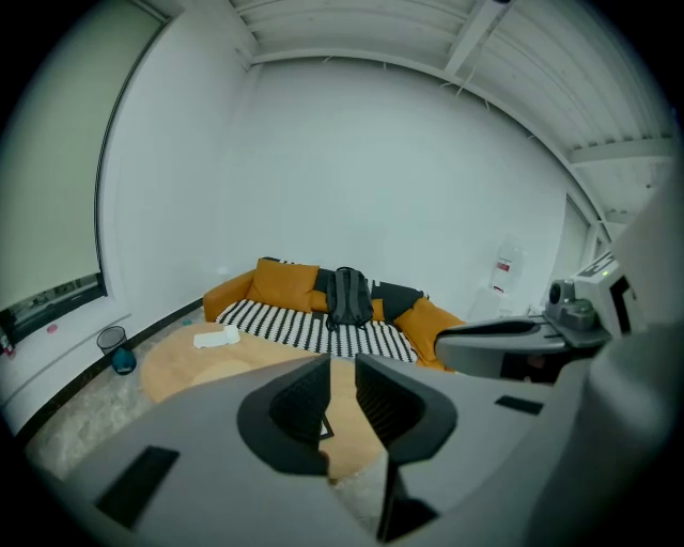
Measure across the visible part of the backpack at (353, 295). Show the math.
Physical size: about 32.2 cm
Edges: (328, 297), (370, 295)
Apparent size = sqrt((370 - 328)^2 + (297 - 295)^2) = 42 px
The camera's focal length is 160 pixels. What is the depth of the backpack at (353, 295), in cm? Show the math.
Distance from the camera = focal length * physical size / apparent size = 160 * 32.2 / 42 = 122.7 cm
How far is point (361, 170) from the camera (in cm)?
118.7
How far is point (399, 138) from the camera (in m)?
1.09
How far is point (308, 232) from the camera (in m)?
1.34
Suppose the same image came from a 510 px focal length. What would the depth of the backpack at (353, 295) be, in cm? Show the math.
Distance from the camera = focal length * physical size / apparent size = 510 * 32.2 / 42 = 391.0 cm
